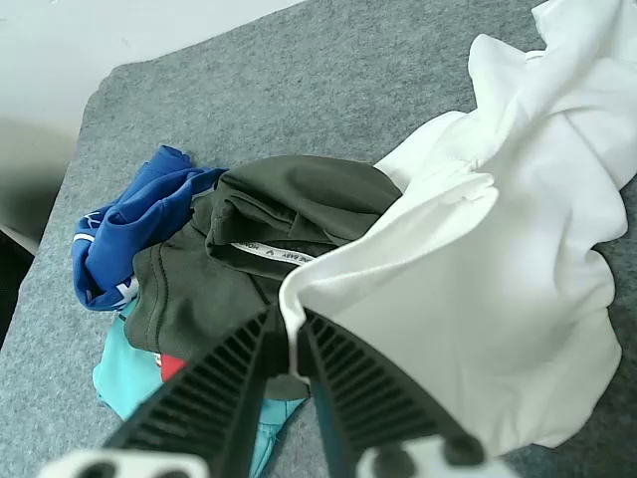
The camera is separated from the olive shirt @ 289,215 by 27 cm.
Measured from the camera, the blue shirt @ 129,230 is 28 cm away.
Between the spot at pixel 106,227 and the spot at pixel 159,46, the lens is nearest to the spot at pixel 106,227.
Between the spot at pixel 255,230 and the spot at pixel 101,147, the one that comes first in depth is the spot at pixel 255,230.
